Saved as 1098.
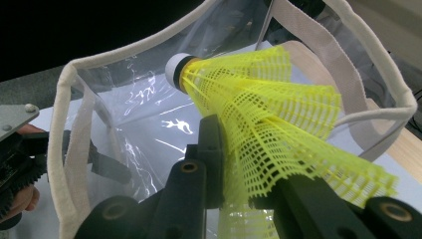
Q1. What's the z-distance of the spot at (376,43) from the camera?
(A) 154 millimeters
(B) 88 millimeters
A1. A

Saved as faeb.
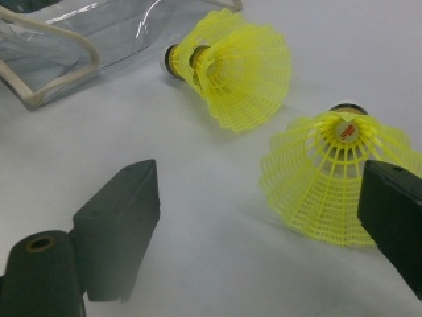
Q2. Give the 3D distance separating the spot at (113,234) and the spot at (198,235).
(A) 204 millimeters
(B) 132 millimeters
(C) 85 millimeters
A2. C

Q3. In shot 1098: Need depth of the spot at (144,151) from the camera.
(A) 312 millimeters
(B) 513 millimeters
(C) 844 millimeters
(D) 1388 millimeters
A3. A

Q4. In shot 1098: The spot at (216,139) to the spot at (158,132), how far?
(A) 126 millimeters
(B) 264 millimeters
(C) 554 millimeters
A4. B

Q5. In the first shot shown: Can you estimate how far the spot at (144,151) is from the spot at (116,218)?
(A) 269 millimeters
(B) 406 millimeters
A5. A

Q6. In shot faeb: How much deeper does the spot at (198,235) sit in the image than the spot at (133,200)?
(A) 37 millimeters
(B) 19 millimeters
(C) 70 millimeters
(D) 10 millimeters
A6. C

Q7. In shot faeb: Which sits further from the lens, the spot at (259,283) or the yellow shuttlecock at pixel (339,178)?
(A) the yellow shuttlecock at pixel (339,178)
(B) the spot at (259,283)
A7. A

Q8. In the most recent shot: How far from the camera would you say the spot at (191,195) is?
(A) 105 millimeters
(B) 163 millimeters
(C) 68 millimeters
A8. B

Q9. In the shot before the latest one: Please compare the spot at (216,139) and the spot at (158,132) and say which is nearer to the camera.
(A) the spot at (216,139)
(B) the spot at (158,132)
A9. A

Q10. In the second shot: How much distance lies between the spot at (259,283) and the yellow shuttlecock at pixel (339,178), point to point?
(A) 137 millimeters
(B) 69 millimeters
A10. B

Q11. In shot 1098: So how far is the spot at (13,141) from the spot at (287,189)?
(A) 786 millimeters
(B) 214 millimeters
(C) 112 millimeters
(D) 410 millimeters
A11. B

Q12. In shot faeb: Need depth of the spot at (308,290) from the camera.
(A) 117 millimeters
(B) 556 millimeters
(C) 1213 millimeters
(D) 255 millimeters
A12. A

